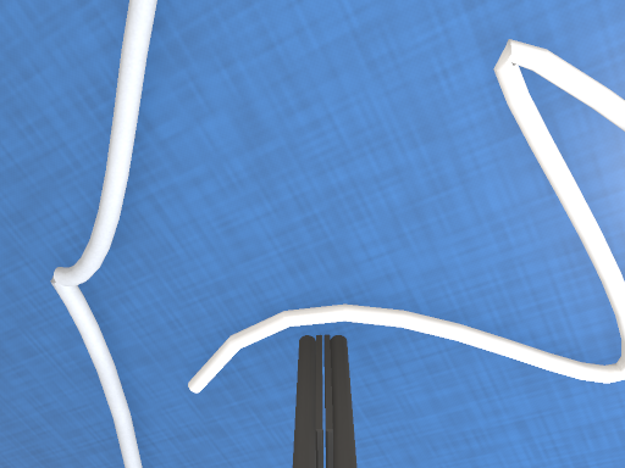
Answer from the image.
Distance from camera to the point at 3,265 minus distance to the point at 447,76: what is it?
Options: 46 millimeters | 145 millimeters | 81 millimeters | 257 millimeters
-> 46 millimeters
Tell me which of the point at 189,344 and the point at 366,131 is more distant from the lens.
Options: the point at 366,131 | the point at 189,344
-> the point at 189,344
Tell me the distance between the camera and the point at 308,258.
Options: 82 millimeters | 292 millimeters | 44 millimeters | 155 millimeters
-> 155 millimeters
